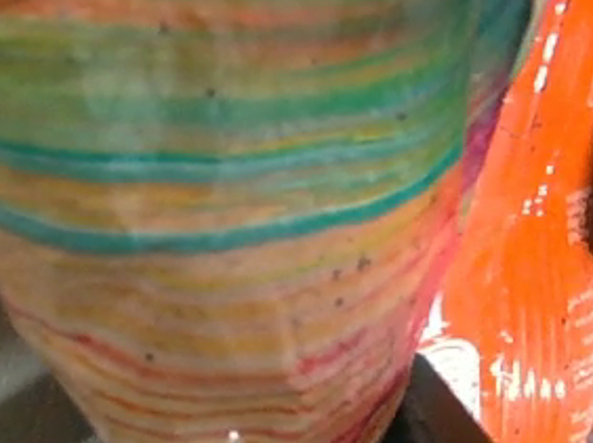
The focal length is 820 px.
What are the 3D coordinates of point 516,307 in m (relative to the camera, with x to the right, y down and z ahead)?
(0.026, 0.010, 0.101)

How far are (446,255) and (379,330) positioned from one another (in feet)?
0.043

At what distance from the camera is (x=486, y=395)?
104 millimetres

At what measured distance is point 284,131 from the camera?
56mm

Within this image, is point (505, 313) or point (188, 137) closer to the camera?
point (188, 137)

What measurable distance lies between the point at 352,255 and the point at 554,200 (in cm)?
4.4

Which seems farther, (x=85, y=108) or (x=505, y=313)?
(x=505, y=313)

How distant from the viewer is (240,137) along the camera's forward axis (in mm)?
55

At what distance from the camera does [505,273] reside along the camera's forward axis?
0.320 ft

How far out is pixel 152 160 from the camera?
0.053 metres

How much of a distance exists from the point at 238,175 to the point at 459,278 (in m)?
0.043

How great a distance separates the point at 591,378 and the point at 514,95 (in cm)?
5.3

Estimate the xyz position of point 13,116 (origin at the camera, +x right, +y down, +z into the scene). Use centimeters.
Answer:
(-1.7, -0.6, 4.9)

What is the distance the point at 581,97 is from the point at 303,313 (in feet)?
0.163

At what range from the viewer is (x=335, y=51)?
56mm

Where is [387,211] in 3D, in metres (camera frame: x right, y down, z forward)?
(0.007, -0.001, 0.066)

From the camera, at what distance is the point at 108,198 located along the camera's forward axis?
5.3 centimetres

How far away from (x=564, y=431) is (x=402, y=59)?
78 millimetres

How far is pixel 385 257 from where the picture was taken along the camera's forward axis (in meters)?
0.068

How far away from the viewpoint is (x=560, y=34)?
8.7cm

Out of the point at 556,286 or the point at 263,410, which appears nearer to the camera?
the point at 263,410
